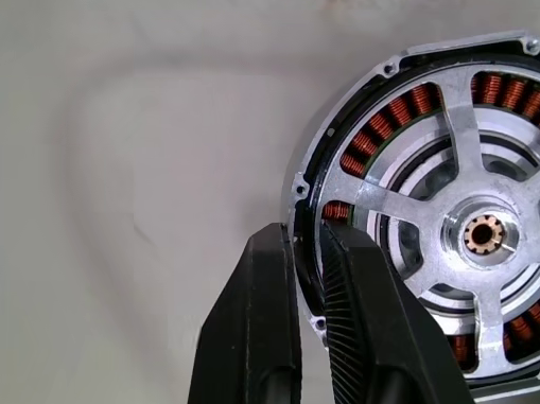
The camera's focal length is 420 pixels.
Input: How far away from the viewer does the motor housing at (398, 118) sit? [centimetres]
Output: 10.5 cm
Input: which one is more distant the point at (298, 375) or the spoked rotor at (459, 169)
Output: the spoked rotor at (459, 169)
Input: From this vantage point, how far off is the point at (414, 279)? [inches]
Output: 4.1 in
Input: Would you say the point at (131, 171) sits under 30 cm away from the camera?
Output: yes
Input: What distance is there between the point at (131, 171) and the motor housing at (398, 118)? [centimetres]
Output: 9.5 cm
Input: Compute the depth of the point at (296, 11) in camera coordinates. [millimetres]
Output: 154 mm
